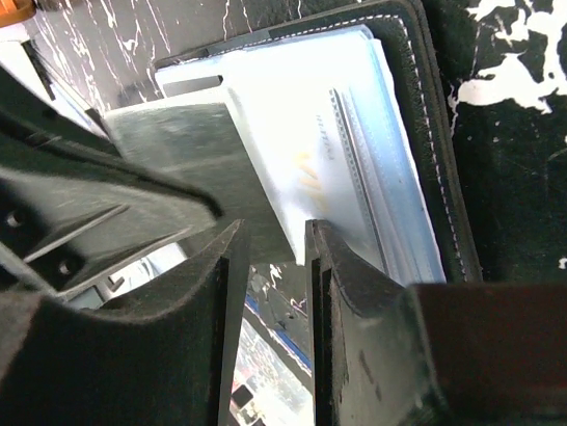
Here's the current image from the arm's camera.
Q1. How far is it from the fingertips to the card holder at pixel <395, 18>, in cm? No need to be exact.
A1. about 8cm

